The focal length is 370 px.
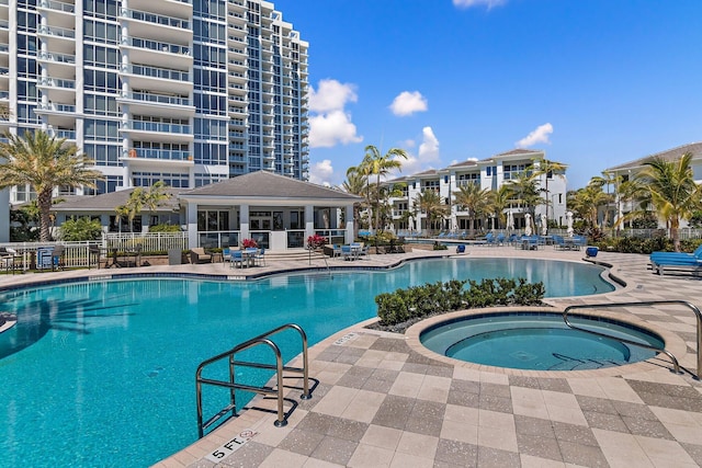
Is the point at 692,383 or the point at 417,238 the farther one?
the point at 417,238

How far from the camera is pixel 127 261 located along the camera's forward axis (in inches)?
732

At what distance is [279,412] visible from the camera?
12.8 ft

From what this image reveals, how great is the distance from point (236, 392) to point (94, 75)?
43.3 metres

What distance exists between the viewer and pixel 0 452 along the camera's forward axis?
4184mm

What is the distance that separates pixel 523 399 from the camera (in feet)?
14.5

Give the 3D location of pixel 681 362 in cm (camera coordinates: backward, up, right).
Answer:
(-549, -189, 487)

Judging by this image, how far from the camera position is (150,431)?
461 cm

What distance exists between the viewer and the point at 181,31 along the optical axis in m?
38.4

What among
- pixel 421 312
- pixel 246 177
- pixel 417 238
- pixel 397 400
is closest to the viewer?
pixel 397 400

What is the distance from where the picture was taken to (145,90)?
124 feet

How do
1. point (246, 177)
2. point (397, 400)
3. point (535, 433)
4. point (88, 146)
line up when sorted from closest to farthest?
point (535, 433), point (397, 400), point (246, 177), point (88, 146)

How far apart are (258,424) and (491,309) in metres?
6.43

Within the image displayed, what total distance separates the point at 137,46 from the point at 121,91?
4.78m

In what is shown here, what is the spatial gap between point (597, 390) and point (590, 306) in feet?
8.55

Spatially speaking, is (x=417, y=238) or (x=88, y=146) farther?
(x=417, y=238)

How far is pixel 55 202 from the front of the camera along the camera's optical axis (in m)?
27.2

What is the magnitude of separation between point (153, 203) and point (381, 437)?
80.3ft

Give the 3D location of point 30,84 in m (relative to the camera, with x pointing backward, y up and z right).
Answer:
(-38.44, 15.37, -33.06)

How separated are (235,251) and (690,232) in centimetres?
3380

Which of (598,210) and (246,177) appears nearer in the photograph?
(246,177)

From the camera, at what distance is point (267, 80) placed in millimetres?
70125

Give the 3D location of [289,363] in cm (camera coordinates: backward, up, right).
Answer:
(-604, -209, -100)
